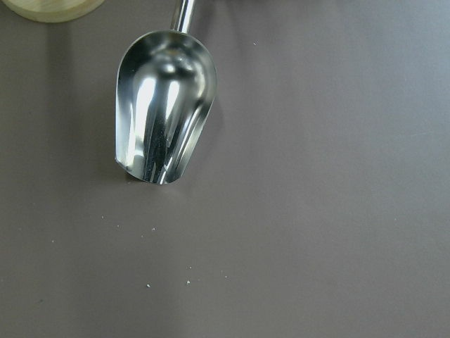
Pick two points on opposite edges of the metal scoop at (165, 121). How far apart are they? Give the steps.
Real span ≈ 15.0 cm
Edge pixels: (165, 30), (165, 183)
Span in pixels = 183 - 30 = 153 px
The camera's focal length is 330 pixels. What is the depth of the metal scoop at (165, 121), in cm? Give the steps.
Depth = focal length × real span / span in pixels = 330 × 15.0 / 153 = 32.4 cm
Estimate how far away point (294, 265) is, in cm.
33.0
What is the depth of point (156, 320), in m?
0.321
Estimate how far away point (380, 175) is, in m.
0.345
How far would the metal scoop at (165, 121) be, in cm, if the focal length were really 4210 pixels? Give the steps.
Depth = focal length × real span / span in pixels = 4210 × 15.0 / 153 = 412.7 cm
